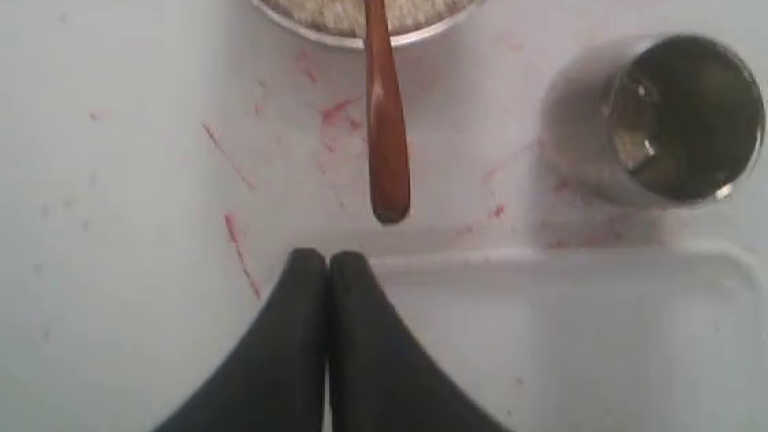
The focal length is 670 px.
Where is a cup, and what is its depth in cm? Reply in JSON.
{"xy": [653, 118], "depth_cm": 34.1}
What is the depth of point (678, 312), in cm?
35.2
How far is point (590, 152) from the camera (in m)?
0.292
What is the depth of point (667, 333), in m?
0.351
